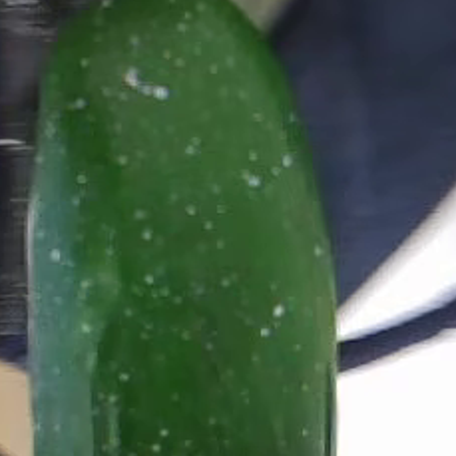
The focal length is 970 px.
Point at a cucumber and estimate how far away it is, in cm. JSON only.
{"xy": [182, 307], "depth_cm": 11.2}
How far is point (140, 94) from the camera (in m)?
0.12
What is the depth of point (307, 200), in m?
0.12
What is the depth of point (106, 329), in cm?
11.3
